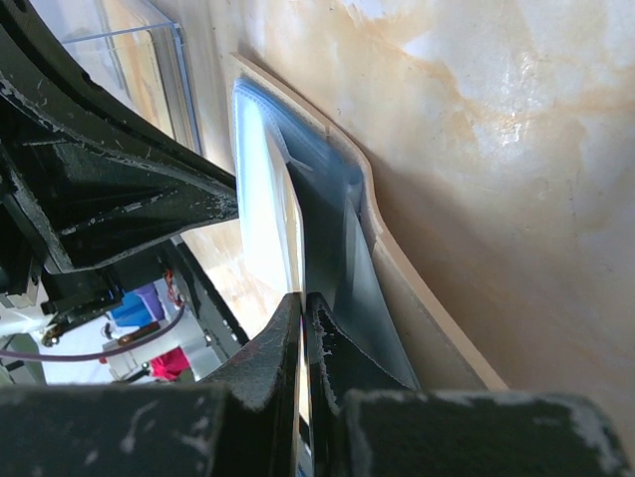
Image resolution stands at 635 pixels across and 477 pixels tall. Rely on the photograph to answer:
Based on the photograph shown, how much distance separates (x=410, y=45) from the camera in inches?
3.48

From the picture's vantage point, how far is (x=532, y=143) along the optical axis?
0.074 metres

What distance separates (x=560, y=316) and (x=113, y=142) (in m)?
0.147

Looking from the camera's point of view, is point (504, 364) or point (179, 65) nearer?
point (504, 364)

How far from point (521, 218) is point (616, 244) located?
0.66 inches

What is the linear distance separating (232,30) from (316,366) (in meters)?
0.125

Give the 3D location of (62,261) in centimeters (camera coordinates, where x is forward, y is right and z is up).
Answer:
(17.4, -10.4, -1.0)

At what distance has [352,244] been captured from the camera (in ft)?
0.414

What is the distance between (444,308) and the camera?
0.345ft

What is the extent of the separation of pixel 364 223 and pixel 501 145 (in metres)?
0.045

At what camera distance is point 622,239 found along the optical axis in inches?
2.64

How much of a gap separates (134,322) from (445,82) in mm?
1131

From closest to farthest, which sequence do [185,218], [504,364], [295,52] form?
[504,364] < [295,52] < [185,218]

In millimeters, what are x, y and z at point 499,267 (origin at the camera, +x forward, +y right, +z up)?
(91, 39, -6)

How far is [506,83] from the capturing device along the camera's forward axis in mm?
74

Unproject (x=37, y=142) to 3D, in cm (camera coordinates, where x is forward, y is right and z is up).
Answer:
(14.1, -9.3, 3.2)

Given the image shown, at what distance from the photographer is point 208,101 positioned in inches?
8.15

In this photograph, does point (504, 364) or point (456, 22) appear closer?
point (456, 22)

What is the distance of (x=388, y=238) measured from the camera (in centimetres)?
11.0

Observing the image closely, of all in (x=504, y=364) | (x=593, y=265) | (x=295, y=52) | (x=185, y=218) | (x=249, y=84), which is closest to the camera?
(x=593, y=265)

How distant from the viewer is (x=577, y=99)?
65mm

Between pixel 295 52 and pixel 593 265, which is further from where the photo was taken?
pixel 295 52

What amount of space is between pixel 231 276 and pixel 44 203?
6.73 inches
